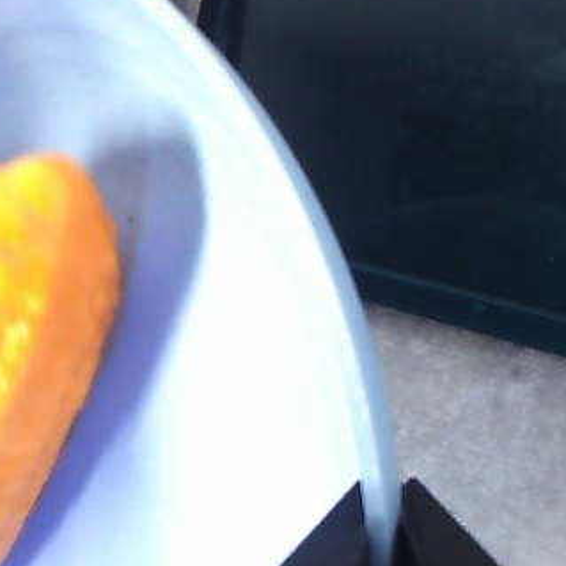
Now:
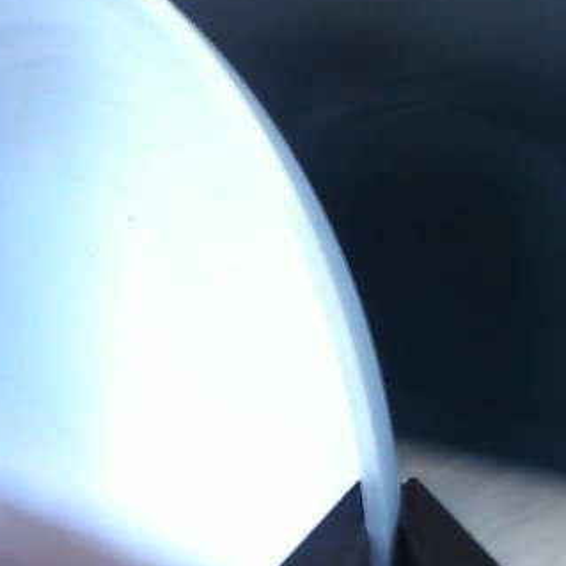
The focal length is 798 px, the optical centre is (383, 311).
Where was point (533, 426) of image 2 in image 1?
out of view
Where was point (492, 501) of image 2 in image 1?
out of view
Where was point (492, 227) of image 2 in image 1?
out of view
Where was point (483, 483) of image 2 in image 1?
out of view
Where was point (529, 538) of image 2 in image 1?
out of view
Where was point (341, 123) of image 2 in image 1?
out of view
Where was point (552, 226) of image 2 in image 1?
out of view
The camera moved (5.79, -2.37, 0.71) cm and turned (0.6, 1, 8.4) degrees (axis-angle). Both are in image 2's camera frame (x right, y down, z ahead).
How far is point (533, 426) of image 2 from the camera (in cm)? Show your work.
Same point in image 1: out of view, so can't triangulate
Depth by eye ≈ 18.2 cm
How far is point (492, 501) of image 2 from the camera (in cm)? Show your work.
Same point in image 1: out of view, so can't triangulate
Depth by eye ≈ 19.1 cm
